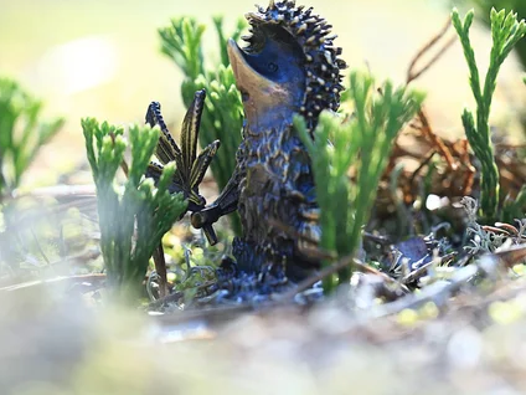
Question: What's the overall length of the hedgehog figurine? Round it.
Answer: 8 cm.

